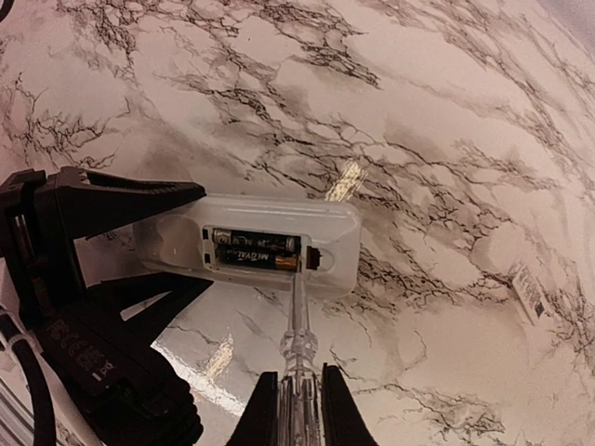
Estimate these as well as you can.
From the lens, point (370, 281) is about 0.205 m away.
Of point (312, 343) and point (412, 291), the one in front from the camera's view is point (312, 343).
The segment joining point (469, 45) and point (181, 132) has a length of 0.271 m.
